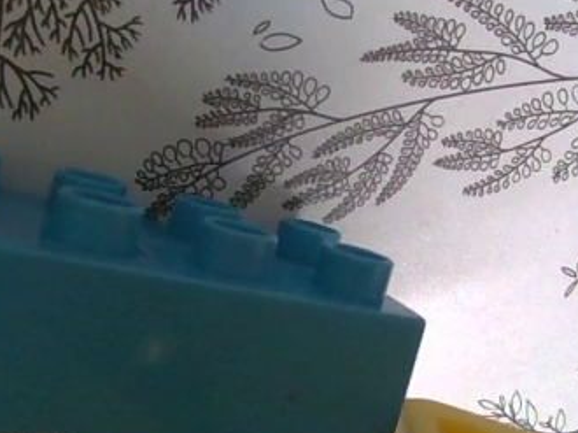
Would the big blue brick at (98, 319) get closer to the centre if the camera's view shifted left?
yes

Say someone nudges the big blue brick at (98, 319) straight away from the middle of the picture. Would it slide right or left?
left

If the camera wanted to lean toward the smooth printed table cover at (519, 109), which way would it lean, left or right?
right

